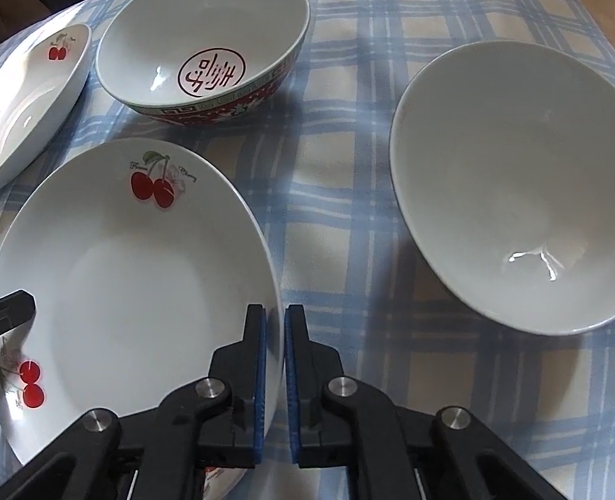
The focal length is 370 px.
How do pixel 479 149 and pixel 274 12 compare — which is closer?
pixel 479 149

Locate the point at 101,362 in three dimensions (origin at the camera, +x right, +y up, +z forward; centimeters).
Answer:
(-10.2, -5.9, 15.8)

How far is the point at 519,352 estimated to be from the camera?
126 mm

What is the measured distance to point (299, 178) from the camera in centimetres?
16.8

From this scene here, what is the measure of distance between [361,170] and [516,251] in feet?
0.259

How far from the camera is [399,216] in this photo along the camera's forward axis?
15.4 centimetres

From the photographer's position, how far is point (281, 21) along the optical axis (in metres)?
0.169

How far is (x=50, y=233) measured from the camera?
0.560 feet

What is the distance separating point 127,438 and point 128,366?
105mm

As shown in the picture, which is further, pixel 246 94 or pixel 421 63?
pixel 421 63

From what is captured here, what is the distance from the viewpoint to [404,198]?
0.349ft

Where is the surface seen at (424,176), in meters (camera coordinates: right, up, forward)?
(0.041, 0.025, 0.120)

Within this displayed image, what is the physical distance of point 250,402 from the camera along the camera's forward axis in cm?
7.6

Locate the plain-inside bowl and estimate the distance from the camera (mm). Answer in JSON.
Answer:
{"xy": [529, 185], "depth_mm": 143}

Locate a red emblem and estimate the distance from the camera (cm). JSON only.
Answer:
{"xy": [212, 72], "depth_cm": 19.4}

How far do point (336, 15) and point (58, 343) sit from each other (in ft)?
0.868

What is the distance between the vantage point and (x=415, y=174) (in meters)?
0.116

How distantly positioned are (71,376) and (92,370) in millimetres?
17
